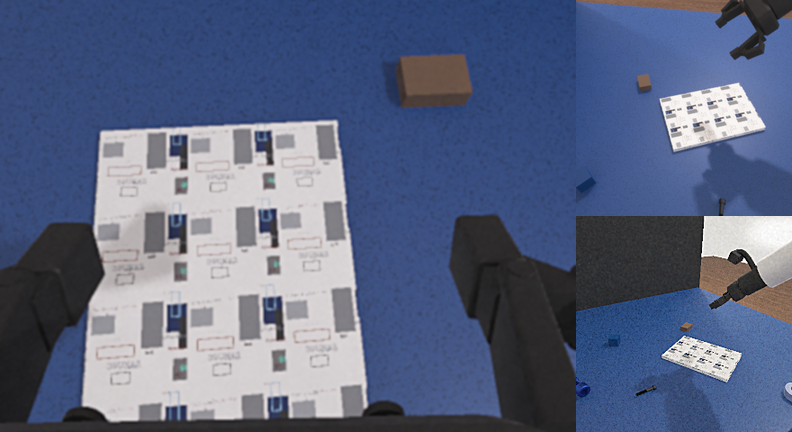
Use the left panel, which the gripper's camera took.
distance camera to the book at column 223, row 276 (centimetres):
29.8
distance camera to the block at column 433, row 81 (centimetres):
33.3
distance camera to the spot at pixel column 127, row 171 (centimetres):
31.8
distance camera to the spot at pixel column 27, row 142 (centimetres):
33.5
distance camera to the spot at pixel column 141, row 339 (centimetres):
28.7
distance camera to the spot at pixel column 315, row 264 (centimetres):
30.1
